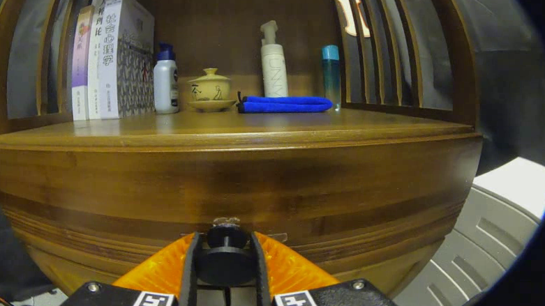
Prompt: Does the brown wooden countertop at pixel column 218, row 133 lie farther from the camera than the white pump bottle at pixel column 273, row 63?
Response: No

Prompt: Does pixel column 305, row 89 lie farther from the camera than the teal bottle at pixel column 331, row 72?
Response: Yes

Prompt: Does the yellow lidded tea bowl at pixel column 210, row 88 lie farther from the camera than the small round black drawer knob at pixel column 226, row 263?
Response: Yes

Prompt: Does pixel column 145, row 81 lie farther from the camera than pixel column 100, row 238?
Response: Yes

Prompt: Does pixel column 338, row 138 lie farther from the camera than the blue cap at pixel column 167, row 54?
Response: No

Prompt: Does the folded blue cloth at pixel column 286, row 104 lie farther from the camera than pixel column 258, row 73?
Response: No

